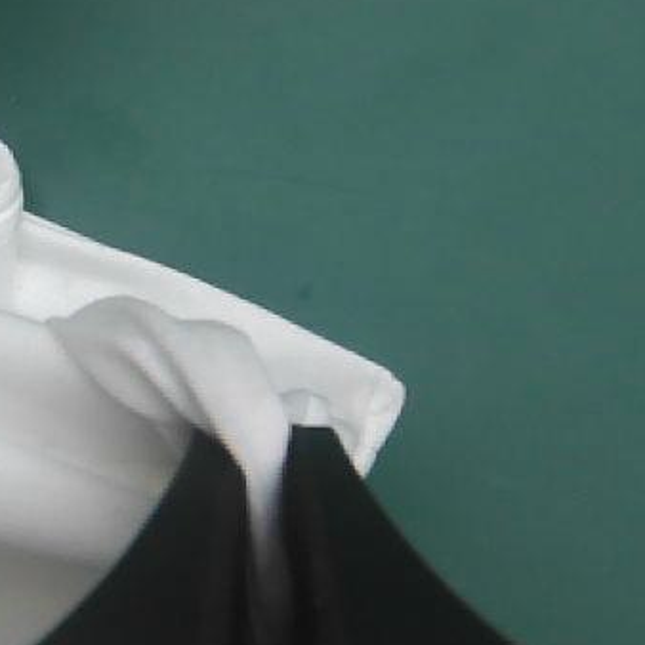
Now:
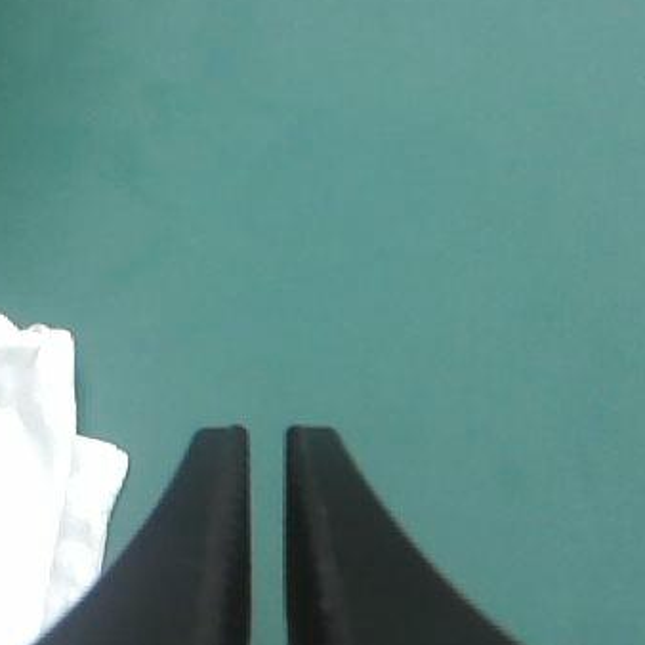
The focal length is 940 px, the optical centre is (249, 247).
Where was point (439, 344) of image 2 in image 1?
out of view
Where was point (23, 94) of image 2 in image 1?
out of view
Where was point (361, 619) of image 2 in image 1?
on the gripper
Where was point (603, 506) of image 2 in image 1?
out of view
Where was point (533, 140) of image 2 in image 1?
out of view
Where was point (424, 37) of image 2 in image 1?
out of view
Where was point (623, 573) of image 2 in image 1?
out of view
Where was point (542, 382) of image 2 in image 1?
out of view
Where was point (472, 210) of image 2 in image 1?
out of view
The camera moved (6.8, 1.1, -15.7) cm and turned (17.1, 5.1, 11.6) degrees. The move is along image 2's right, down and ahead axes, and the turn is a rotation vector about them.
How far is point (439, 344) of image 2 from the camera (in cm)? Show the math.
In image 1: out of view, so can't triangulate
Estimated depth: about 39.0 cm
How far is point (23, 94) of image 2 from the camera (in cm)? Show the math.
In image 1: out of view, so can't triangulate
Estimated depth: about 42.1 cm
